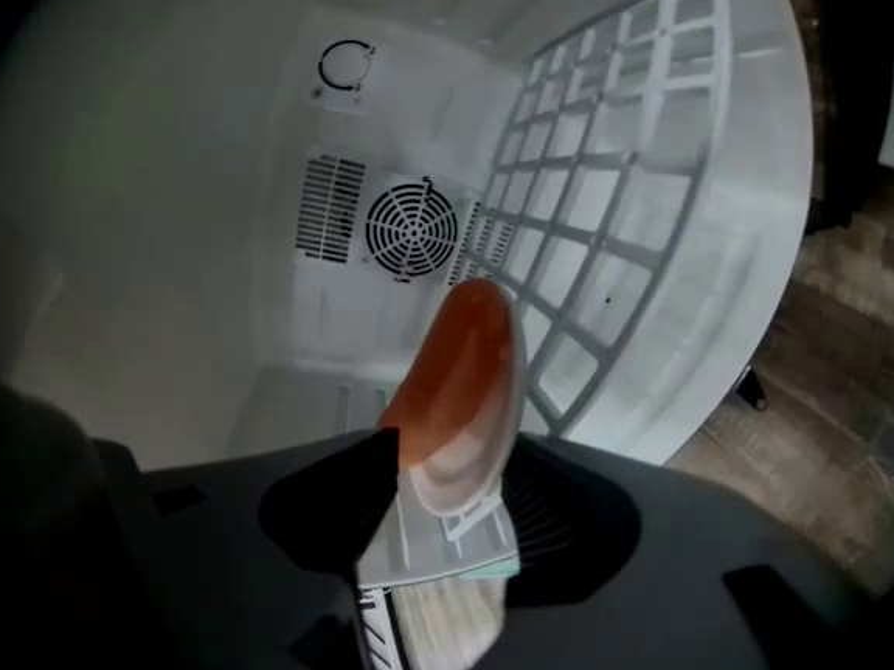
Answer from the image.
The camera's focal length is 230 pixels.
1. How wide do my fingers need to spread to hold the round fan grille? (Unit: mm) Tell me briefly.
Maybe 80 millimeters.
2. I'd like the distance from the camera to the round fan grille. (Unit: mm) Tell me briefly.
Around 190 millimeters.
